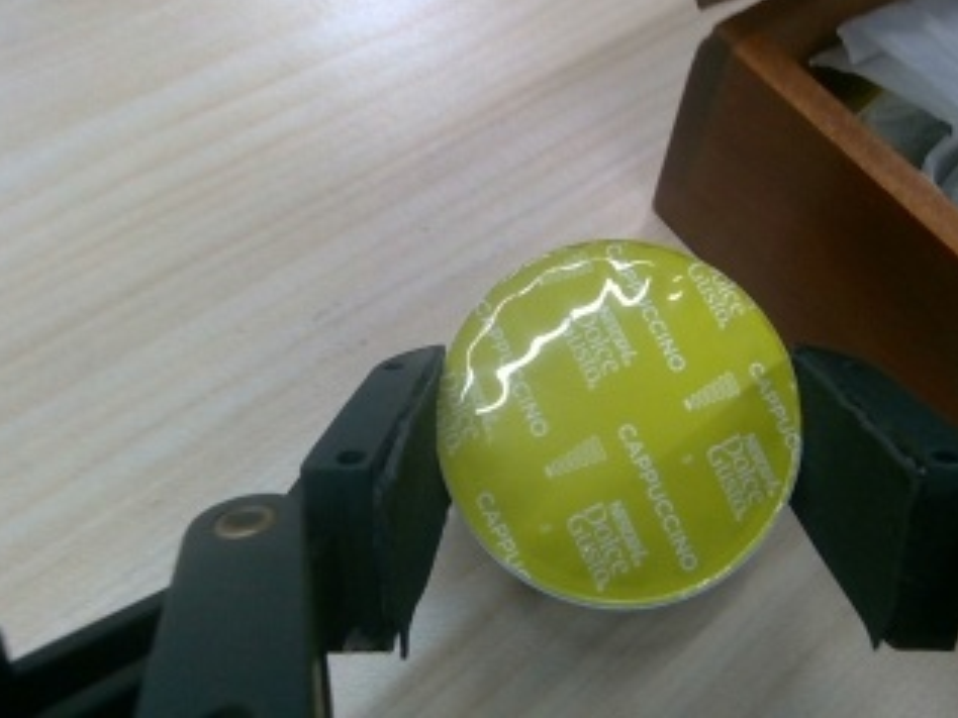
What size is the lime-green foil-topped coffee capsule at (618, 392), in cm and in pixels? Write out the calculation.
Actual span: about 4.6 cm
Opposite edges: (618, 243), (618, 604)
Apparent span = 604 - 243 = 361 px
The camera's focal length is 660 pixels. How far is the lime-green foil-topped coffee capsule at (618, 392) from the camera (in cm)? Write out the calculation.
Depth = focal length * actual span / apparent span = 660 * 4.6 / 361 = 8.4 cm
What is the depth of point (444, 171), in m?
0.156
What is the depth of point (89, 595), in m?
0.119
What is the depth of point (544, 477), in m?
0.082
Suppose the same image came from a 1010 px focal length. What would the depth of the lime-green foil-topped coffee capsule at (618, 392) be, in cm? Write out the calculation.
Depth = focal length * actual span / apparent span = 1010 * 4.6 / 361 = 12.9 cm
